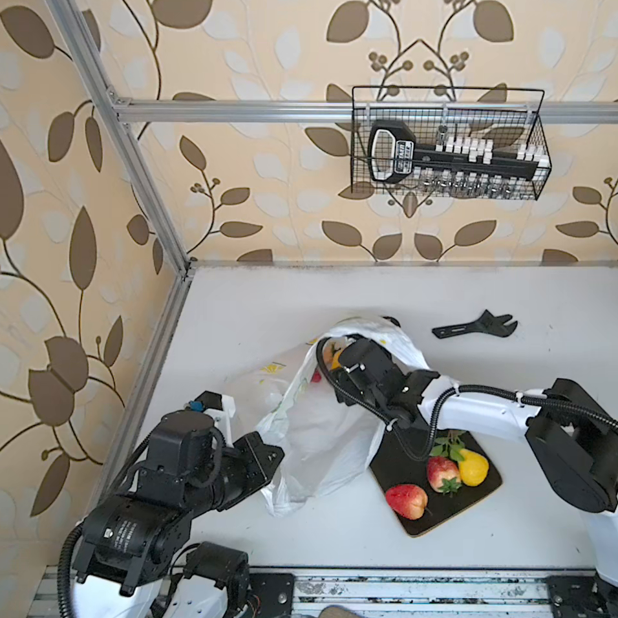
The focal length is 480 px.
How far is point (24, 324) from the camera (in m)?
0.736
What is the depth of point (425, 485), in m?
0.847
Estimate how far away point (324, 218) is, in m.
1.160
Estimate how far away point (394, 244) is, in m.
1.224
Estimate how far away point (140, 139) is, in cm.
100.8
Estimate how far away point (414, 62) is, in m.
0.883
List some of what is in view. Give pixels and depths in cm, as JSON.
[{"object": "small yellow fake lemon", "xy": [475, 468], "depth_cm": 83.8}, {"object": "black socket set holder", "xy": [395, 152], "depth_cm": 85.5}, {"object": "black adjustable wrench", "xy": [501, 326], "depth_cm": 109.5}]
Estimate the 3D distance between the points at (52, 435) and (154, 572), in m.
0.492
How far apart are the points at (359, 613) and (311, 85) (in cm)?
93.2
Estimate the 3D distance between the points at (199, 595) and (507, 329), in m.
0.779
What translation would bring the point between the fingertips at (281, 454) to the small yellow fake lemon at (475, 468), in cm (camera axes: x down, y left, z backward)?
6.6, -31.3, -14.2
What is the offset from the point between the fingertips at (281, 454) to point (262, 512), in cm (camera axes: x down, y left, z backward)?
5.8, 1.2, 6.4
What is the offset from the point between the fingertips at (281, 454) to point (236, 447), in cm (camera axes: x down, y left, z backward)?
-3.7, 3.8, 9.2
